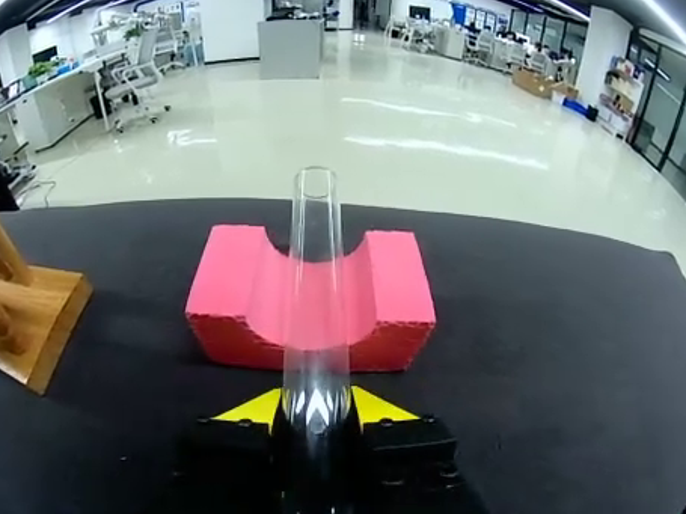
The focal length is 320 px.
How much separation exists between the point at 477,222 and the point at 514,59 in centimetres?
657.6

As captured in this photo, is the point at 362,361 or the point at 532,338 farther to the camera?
the point at 532,338

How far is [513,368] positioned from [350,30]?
6.520m

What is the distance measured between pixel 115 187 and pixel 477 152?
2519 millimetres

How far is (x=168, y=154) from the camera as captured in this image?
187.3cm

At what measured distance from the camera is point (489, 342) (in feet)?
0.440

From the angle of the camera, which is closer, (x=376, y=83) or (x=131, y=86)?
(x=131, y=86)

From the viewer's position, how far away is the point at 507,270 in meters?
0.169

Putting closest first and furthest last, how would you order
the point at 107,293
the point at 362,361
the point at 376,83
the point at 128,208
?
the point at 362,361, the point at 107,293, the point at 128,208, the point at 376,83

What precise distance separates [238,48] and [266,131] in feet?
9.447

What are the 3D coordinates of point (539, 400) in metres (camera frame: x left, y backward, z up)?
(-0.090, -0.114, -0.063)

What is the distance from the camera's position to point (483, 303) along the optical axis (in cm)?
15.0

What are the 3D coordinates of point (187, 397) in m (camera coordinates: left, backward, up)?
(0.060, -0.105, -0.054)

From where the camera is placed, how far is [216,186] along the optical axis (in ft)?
5.309

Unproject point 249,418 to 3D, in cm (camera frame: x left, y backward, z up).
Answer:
(2.6, -8.0, -4.6)

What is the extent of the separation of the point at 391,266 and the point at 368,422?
5.4 cm

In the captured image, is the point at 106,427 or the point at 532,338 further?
the point at 532,338

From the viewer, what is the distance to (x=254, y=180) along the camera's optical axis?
167.3cm

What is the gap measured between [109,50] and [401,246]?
432.9 cm

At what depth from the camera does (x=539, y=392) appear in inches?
4.57

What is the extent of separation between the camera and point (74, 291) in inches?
4.72

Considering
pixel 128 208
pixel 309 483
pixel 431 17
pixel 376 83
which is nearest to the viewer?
pixel 309 483

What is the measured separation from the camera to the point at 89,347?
0.111 m
